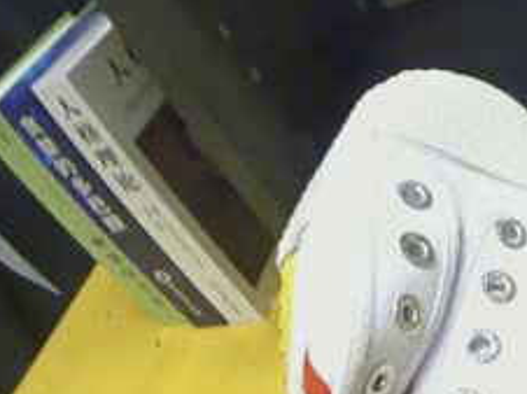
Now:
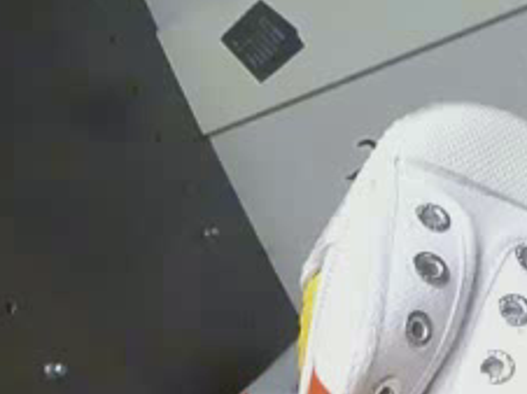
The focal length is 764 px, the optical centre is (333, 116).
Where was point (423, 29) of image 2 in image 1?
out of view
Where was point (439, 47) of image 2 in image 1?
out of view
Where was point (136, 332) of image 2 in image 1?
out of view
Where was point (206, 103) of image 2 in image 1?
out of view
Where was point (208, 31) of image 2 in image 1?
out of view
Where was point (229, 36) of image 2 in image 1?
out of view
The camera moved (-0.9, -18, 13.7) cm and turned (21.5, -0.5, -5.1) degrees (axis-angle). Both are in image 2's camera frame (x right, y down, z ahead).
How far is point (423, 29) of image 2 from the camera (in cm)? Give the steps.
Match in image 1: out of view, so can't triangulate
Estimated depth ≈ 37.0 cm
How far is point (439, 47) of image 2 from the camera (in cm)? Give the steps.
Match in image 1: out of view, so can't triangulate
Estimated depth ≈ 37.0 cm
